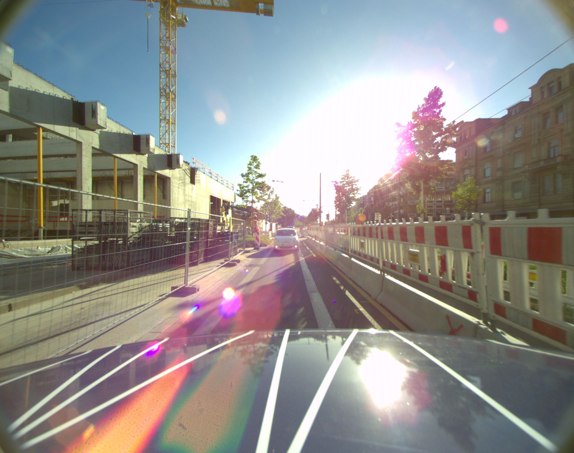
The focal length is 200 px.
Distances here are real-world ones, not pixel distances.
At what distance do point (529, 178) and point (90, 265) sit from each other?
40.8 meters

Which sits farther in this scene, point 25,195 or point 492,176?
point 492,176

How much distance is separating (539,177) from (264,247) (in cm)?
3394

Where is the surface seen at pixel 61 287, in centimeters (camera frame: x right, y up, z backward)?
(-574, -148, -510)

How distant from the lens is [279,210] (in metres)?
44.0

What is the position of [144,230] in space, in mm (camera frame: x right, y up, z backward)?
(-5095, -72, -7156)

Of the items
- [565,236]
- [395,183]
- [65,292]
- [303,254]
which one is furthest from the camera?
[395,183]

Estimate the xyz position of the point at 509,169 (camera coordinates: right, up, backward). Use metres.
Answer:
(30.46, 8.21, -27.76)

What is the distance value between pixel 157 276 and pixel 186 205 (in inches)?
568

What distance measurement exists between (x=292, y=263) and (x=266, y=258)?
229 cm

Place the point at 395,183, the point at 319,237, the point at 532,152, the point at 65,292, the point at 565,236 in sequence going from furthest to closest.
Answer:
1. the point at 395,183
2. the point at 532,152
3. the point at 565,236
4. the point at 319,237
5. the point at 65,292

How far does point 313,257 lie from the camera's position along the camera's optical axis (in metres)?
10.8

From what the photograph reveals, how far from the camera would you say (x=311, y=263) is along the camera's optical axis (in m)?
9.08

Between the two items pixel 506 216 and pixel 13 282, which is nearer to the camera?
pixel 13 282

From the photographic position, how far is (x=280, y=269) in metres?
8.01

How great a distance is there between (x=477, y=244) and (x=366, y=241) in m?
15.6

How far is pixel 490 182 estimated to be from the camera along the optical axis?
30320 mm

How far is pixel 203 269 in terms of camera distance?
816 cm

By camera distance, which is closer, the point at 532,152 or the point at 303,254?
the point at 303,254

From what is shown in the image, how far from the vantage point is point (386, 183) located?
261 ft

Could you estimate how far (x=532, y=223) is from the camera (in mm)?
24898

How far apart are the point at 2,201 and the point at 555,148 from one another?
4030cm

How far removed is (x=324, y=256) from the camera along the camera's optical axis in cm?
1018
